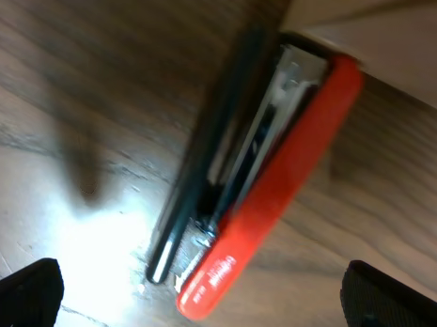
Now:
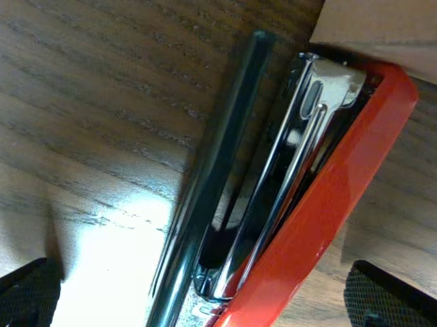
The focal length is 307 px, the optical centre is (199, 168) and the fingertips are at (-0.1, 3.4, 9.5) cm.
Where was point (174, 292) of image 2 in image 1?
[175, 227]
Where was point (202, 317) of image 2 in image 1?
[197, 246]
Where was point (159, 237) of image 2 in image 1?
[165, 186]
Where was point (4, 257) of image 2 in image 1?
[36, 196]
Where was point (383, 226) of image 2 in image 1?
[343, 192]
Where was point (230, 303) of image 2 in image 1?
[218, 236]
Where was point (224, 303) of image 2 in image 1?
[214, 235]
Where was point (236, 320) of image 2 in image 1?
[223, 248]
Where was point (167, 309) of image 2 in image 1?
[170, 240]
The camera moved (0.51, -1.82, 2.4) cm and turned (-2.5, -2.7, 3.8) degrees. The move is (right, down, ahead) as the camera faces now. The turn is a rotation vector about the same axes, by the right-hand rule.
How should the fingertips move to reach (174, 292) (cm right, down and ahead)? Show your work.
In image 1: (175, 227)
Lens distortion: small
Without the rotation = (175, 227) rotated by (2.5, 2.7, -3.8) degrees = (193, 214)
Shift in y = 214 - 292 = -78 px
Pixels from centre = 214 - 168 = 46 px
Depth = (focal length * move down - pixels from centre * move ahead) / shift = (307 * (-1.82) - 46 * 2.4) / (-78) = (-558.74 - 110.4) / (-78) = -669.14 / (-78) = 8.6 cm
Right of the camera = (x - centre x) * depth / focal length = (174 - 199) * 8.6 / 307 = -0.7 cm
Down from the camera = (y - centre y) * depth / focal length = (292 - 168) * 8.6 / 307 = 3.5 cm
From the fingertips = (right, down, depth) - fingertips = (-0.7, 3.5, 8.6) - (-0.1, 3.4, 9.5) = (-0.6, 0.1, -0.9) cm
Between the fingers? yes
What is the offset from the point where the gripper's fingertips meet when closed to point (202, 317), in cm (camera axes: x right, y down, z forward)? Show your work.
In image 1: (197, 246)
Lens distortion: small
Without the rotation = (197, 246) rotated by (2.5, 2.7, -3.8) degrees = (216, 231)
Shift in y = 231 - 317 = -86 px
Pixels from centre = 231 - 168 = 63 px
Depth = (focal length * move down - pixels from centre * move ahead) / shift = (307 * (-1.82) - 63 * 2.4) / (-86) = (-558.74 - 151.2) / (-86) = -709.94 / (-86) = 8.3 cm
Right of the camera = (x - centre x) * depth / focal length = (202 - 199) * 8.3 / 307 = 0.1 cm
Down from the camera = (y - centre y) * depth / focal length = (317 - 168) * 8.3 / 307 = 4.0 cm
From the fingertips = (right, down, depth) - fingertips = (0.1, 4.0, 8.3) - (-0.1, 3.4, 9.5) = (0.2, 0.6, -1.2) cm
Between the fingers? yes
